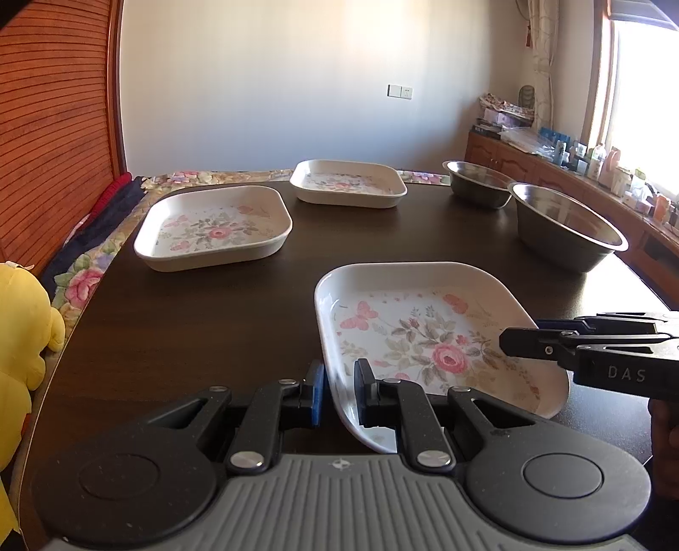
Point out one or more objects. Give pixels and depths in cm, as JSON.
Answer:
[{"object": "bench", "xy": [191, 331], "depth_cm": 18.9}]

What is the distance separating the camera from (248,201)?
0.34 m

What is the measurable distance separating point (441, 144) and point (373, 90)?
64.2cm

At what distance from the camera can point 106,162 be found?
82.1cm

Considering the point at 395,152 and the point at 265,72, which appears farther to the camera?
the point at 395,152

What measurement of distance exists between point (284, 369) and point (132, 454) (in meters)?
0.12

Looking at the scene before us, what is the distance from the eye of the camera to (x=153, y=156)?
171.2 cm

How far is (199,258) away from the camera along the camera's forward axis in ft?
0.77

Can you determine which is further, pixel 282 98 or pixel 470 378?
pixel 282 98

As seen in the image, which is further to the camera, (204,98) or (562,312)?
(204,98)

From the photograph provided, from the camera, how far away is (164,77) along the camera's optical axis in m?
1.41

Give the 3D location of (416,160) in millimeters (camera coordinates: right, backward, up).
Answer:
(535, -2100, 963)

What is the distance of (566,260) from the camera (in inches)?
11.14

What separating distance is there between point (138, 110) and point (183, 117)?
13.66 inches

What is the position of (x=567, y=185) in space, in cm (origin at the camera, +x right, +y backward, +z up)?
(113.5, -122.6, 54.6)

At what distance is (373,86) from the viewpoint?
1736 millimetres

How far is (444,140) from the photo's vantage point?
2029 mm

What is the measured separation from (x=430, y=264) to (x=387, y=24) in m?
2.14
